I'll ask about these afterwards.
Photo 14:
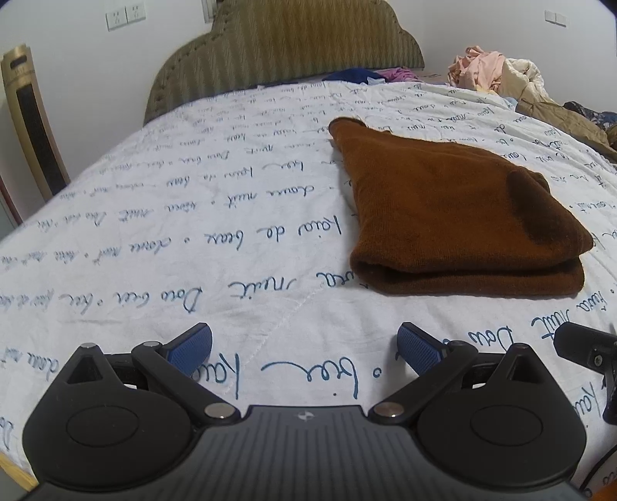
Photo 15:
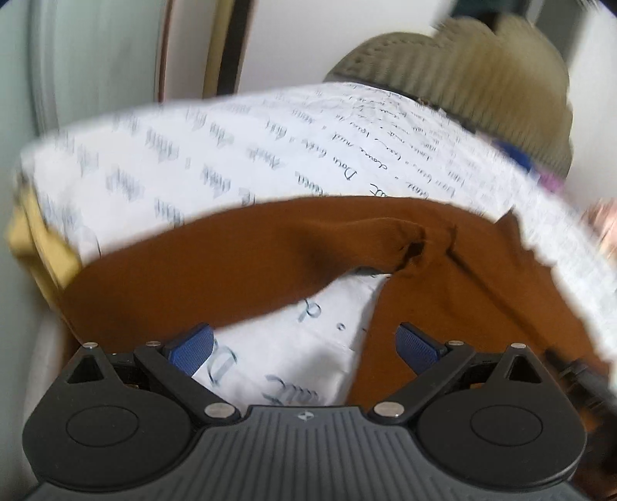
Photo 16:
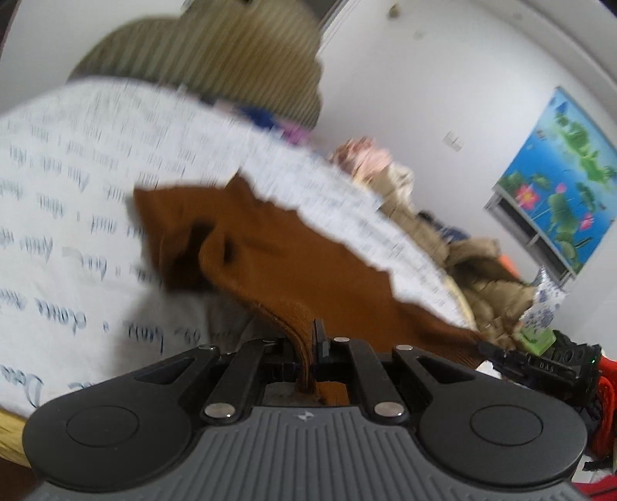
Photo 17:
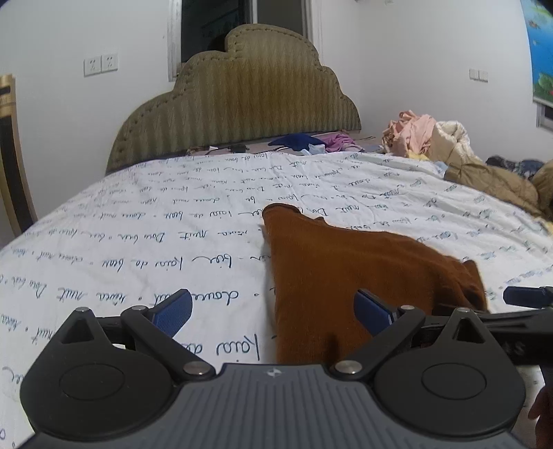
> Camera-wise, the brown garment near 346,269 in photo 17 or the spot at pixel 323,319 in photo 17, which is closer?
It's the spot at pixel 323,319 in photo 17.
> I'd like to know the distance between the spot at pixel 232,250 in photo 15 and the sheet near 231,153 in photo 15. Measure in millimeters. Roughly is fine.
About 140 mm, straight-line.
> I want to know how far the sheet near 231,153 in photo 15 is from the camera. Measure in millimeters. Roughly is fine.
Approximately 293 mm.
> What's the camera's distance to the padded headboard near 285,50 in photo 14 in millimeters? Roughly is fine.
That's 1210 mm.
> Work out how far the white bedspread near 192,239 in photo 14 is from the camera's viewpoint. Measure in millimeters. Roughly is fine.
Close to 246 mm.
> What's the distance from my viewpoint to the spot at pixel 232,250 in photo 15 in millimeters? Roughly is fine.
The depth is 206 mm.
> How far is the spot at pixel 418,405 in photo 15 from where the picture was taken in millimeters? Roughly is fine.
Roughly 60 mm.
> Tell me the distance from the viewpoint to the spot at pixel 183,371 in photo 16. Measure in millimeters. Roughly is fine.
Close to 74 mm.
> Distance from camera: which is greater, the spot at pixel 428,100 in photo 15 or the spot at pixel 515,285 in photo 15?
The spot at pixel 428,100 in photo 15 lies farther out.
